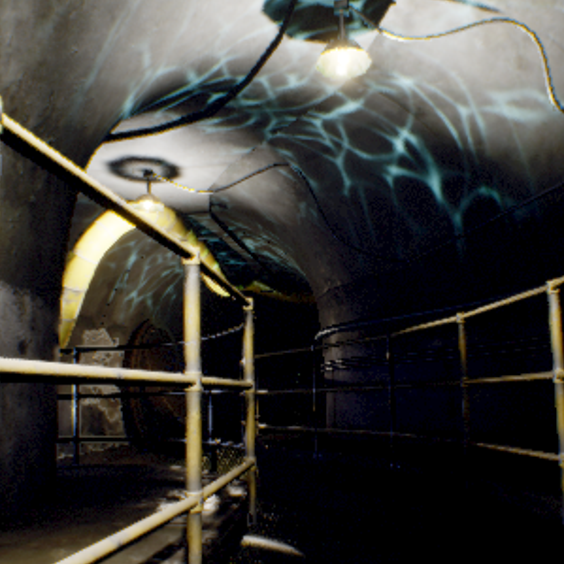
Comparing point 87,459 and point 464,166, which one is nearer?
point 464,166

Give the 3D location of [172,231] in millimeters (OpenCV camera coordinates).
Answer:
(-1790, -793, 10226)

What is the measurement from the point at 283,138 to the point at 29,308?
4.53 meters

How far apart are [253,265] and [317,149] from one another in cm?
689

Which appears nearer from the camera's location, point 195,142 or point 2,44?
point 2,44

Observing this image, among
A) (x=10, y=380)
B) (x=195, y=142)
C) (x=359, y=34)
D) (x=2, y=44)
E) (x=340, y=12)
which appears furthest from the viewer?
(x=195, y=142)

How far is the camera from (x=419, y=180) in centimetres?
699

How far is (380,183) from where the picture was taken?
747cm

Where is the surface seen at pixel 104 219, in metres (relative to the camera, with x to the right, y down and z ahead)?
(-2.54, -0.85, 8.97)

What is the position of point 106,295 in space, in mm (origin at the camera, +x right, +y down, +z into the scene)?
(-3344, 310, 11801)

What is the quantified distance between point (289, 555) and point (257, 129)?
15.6 feet

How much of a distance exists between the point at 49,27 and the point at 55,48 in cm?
14

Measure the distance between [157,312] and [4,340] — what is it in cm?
1073

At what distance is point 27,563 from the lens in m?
2.42

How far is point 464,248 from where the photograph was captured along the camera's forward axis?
6.81 m

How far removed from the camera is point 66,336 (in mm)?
9234

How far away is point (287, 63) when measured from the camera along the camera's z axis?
19.3ft

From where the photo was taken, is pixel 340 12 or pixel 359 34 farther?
pixel 359 34

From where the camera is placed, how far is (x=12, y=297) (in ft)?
12.1

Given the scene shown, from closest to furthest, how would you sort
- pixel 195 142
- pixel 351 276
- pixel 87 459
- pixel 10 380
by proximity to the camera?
1. pixel 10 380
2. pixel 195 142
3. pixel 351 276
4. pixel 87 459

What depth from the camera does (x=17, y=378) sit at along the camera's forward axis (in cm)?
126

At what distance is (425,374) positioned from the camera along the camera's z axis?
290 inches

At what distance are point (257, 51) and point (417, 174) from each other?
229cm
